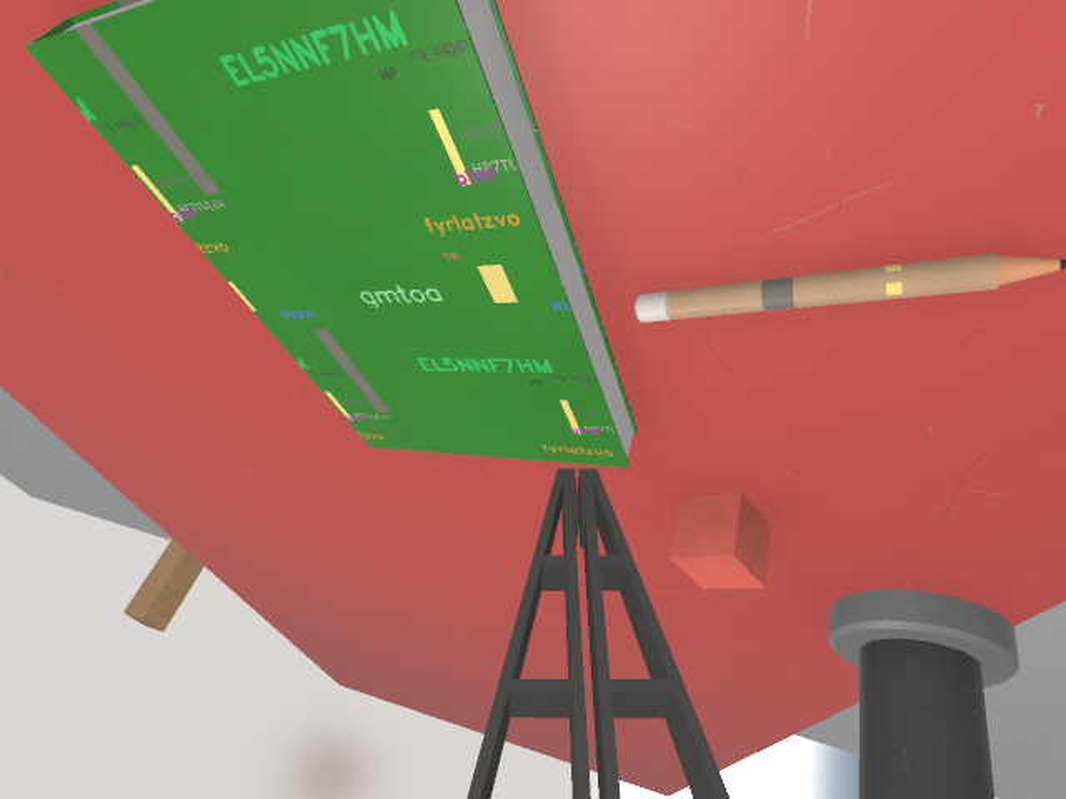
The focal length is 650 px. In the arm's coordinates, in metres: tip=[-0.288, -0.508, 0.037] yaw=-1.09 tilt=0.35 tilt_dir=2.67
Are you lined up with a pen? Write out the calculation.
Pen: at (845, 287)
Where the gripper would land: (651, 225)
Gap right in the picture ≈ 0.060 m
Gap up in the picture ≈ -0.002 m
Picture right, in the arm's axes = (cos(yaw), sin(yaw)) = (cos(-1.09), sin(-1.09)) = (0.462, -0.887)
Picture up, in the arm's axes = (-sin(yaw), cos(yaw)) = (0.887, 0.462)
Move = gap right × picture right + gap up × picture up = 0.060 × (0.462, -0.887) + (-0.002) × (0.887, 0.462) = (0.026, -0.054) m
Goal = tip + move = (-0.288, -0.508) + (0.026, -0.054) = (-0.262, -0.562) m
Length of the move = √(0.026² + (-0.054)²) = 0.060 m
Lined up (within 0.02 m)? 0.060 ≥ 0.02, so no
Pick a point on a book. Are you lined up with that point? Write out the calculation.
Book: at (367, 207)
Where the gripper would land: (651, 225)
Gap right in the picture ≈ -0.088 m
Gap up in the picture ≈ 0.002 m
Picture right, in the arm's axes = (cos(yaw), sin(yaw)) = (cos(-1.09), sin(-1.09)) = (0.462, -0.887)
Picture up, in the arm's axes = (-sin(yaw), cos(yaw)) = (0.887, 0.462)
Move = gap right × picture right + gap up × picture up = -0.088 × (0.462, -0.887) + 0.002 × (0.887, 0.462) = (-0.039, 0.079) m
Goal = tip + move = (-0.288, -0.508) + (-0.039, 0.079) = (-0.327, -0.429) m
Length of the move = √((-0.039)² + 0.079²) = 0.088 m
Lined up (within 0.02 m)? 0.088 ≥ 0.02, so no
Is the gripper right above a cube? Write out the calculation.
Cube: at (722, 541)
Where the gripper would land: (651, 225)
Gap right in the picture ≈ 0.060 m
Gap up in the picture ≈ -0.149 m
Picture right, in the arm's axes = (cos(yaw), sin(yaw)) = (cos(-1.09), sin(-1.09)) = (0.462, -0.887)
Picture up, in the arm's axes = (-sin(yaw), cos(yaw)) = (0.887, 0.462)
Move = gap right × picture right + gap up × picture up = 0.060 × (0.462, -0.887) + (-0.149) × (0.887, 0.462) = (-0.104, -0.122) m
Goal = tip + move = (-0.288, -0.508) + (-0.104, -0.122) = (-0.392, -0.630) m
Length of the move = √((-0.104)² + (-0.122)²) = 0.160 m
Lined up (within 0.02 m)? 0.160 ≥ 0.02, so no
